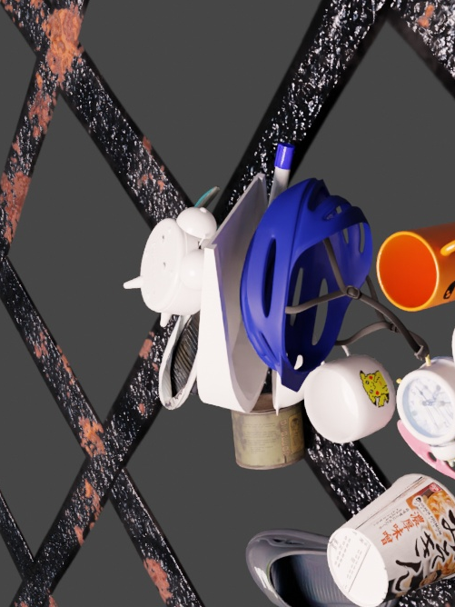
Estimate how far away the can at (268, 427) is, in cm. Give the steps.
Edges: (268, 393), (268, 470)
Real span ≈ 9.8 cm
Span in pixels = 470 - 393 = 77 px
Focal length ≈ 830 px
Distance from the camera = focal length * real span / span in pixels = 830 * 9.8 / 77 = 105.6 cm
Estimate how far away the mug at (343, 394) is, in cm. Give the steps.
Edges: (303, 399), (395, 399)
Real span ≈ 10.6 cm
Span in pixels = 395 - 303 = 92 px
Distance from the camera = focal length * real span / span in pixels = 830 * 10.6 / 92 = 95.6 cm
